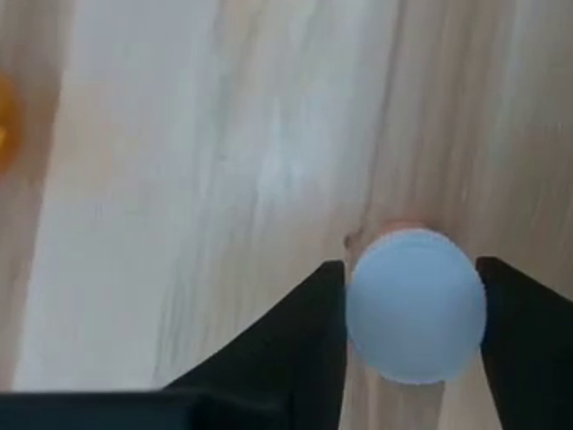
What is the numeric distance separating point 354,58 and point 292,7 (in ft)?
0.077

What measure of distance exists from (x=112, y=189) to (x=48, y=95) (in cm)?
3.5

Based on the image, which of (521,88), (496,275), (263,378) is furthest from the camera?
(521,88)

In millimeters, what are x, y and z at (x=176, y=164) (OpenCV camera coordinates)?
(-32, -15, 166)

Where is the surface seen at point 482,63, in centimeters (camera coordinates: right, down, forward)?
(5.6, -4.3, 14.7)

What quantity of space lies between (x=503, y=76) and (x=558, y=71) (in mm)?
16

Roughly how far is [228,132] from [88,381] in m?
0.087

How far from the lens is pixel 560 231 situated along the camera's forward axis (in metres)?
0.147

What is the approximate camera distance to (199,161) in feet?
0.541

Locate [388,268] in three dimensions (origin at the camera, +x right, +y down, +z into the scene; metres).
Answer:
(0.017, 0.009, 0.090)

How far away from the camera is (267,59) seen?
15.9 centimetres

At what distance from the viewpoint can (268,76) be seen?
15.9 cm

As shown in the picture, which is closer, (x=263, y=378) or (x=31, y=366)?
(x=263, y=378)

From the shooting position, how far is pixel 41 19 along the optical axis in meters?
0.171

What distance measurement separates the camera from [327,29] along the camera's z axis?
155 millimetres

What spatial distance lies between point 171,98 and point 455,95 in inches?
3.28

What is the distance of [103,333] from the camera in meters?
0.174

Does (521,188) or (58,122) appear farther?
(58,122)

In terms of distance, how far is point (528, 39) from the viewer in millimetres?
145

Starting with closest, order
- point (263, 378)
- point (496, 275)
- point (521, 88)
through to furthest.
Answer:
point (263, 378), point (496, 275), point (521, 88)

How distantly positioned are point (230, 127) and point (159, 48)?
32mm

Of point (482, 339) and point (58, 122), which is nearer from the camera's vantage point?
point (482, 339)

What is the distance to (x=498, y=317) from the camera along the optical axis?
0.088 meters
